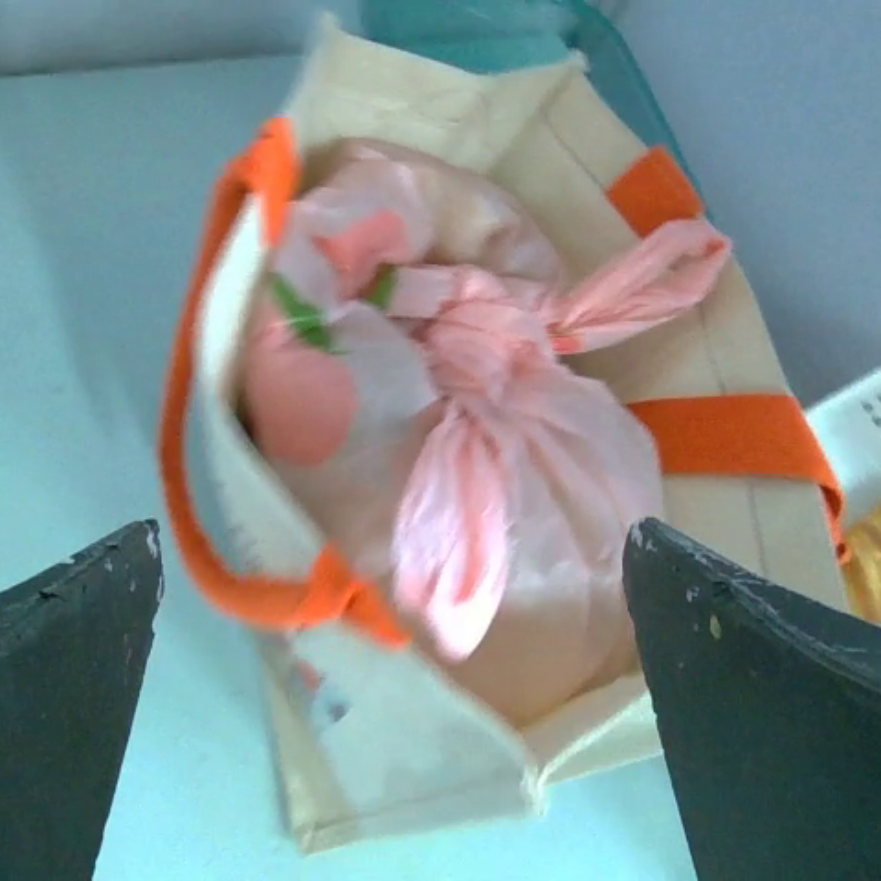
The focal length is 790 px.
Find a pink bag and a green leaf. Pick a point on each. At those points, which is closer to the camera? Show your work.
Pink bag: pixel (465, 459), depth ≈ 27.1 cm
Green leaf: pixel (303, 316), depth ≈ 30.2 cm
Compare the depths: 27.1 < 30.2
Closer: pink bag
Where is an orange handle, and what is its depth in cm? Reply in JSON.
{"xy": [281, 604], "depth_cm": 24.9}
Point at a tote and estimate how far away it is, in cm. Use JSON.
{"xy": [406, 760], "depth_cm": 29.9}
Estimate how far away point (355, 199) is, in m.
0.34
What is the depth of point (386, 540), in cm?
25.9
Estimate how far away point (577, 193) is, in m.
0.40
